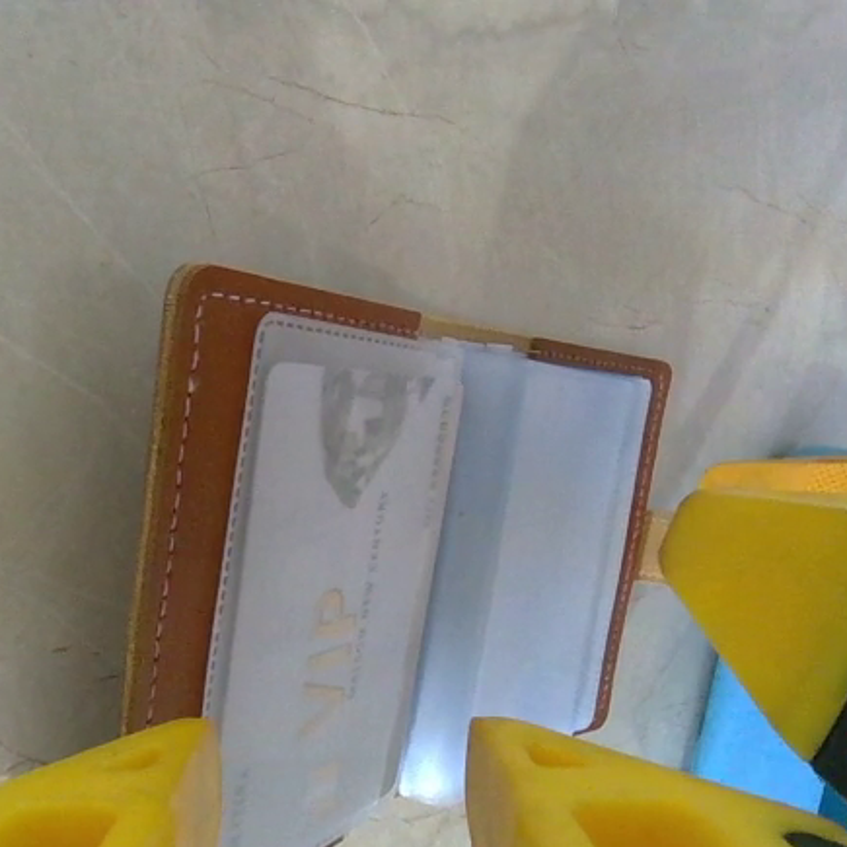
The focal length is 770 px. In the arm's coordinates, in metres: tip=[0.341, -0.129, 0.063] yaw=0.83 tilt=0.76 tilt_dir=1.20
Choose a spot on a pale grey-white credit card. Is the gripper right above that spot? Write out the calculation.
Pale grey-white credit card: at (328, 585)
Where the gripper would land: (222, 683)
Offset right in the image ≈ 0.022 m
Offset up in the image ≈ 0.009 m
Image right, in the arm's axes = (cos(yaw), sin(yaw)) = (cos(0.83), sin(0.83)) = (0.675, 0.738)
Image up, in the arm's axes = (-sin(yaw), cos(yaw)) = (-0.738, 0.675)
Move = offset right * image right + offset up * image up = 0.022 * (0.675, 0.738) + 0.009 * (-0.738, 0.675) = (0.008, 0.022) m
Target = tip + move = (0.341, -0.129) + (0.008, 0.022) = (0.349, -0.107) m
Length of the move = sqrt(0.008^2 + 0.022^2) = 0.023 m
Lined up (within 0.02 m)? 0.023 >= 0.02, so no
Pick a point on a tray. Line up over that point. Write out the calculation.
Tray: at (746, 770)
Where the gripper would land: (222, 683)
Offset right in the image ≈ 0.204 m
Offset up in the image ≈ -0.102 m
Image right, in the arm's axes = (cos(yaw), sin(yaw)) = (cos(0.83), sin(0.83)) = (0.675, 0.738)
Image up, in the arm's axes = (-sin(yaw), cos(yaw)) = (-0.738, 0.675)
Move = offset right * image right + offset up * image up = 0.204 * (0.675, 0.738) + (-0.102) * (-0.738, 0.675) = (0.213, 0.082) m
Target = tip + move = (0.341, -0.129) + (0.213, 0.082) = (0.554, -0.047) m
Length of the move = sqrt(0.213^2 + 0.082^2) = 0.228 m
Lined up already (within 0.02 m)? 0.228 >= 0.02, so no
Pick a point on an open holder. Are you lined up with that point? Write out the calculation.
Open holder: at (191, 507)
Where the gripper would land: (222, 683)
Offset right in the image ≈ -0.005 m
Offset up in the image ≈ 0.028 m
Image right, in the arm's axes = (cos(yaw), sin(yaw)) = (cos(0.83), sin(0.83)) = (0.675, 0.738)
Image up, in the arm's axes = (-sin(yaw), cos(yaw)) = (-0.738, 0.675)
Move = offset right * image right + offset up * image up = -0.005 * (0.675, 0.738) + 0.028 * (-0.738, 0.675) = (-0.024, 0.015) m
Target = tip + move = (0.341, -0.129) + (-0.024, 0.015) = (0.317, -0.114) m
Length of the move = sqrt((-0.024)^2 + 0.015^2) = 0.028 m
Lined up (within 0.02 m)? 0.028 >= 0.02, so no
